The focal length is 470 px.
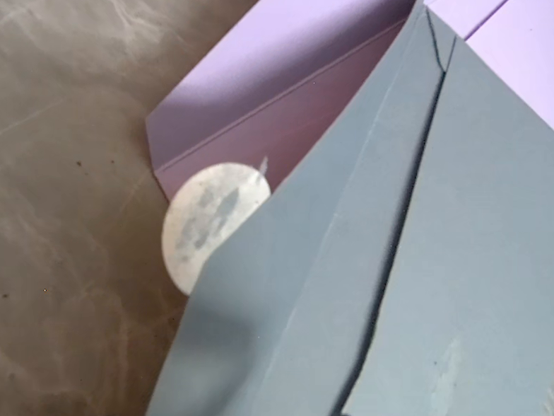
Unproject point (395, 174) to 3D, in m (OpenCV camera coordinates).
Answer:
(0.038, -0.011, 0.160)

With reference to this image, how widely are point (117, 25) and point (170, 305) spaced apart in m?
0.070

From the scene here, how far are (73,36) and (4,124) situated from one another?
0.027 meters

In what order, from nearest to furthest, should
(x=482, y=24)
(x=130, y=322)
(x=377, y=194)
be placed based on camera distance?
(x=130, y=322), (x=377, y=194), (x=482, y=24)

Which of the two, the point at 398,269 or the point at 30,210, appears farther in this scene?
the point at 398,269

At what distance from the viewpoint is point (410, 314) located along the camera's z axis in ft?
0.537

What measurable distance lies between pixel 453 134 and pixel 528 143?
0.129 ft

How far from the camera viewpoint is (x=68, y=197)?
0.367ft

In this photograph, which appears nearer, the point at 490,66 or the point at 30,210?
the point at 30,210

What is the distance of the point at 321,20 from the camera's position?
0.435ft

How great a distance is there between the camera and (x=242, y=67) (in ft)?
0.409

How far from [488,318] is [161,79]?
0.138m

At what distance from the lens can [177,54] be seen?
125 mm

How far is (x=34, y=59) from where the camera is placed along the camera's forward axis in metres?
0.108

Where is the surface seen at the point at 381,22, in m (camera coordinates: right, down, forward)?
(0.032, -0.055, 0.151)

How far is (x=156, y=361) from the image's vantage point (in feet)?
0.402

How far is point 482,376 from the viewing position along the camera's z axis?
0.179 meters
